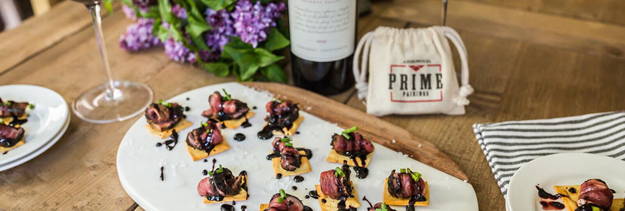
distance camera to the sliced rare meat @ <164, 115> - 91.4 cm
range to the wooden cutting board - 93.9 cm
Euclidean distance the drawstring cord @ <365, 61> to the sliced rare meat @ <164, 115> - 25.3 cm
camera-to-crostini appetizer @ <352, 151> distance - 87.1 cm
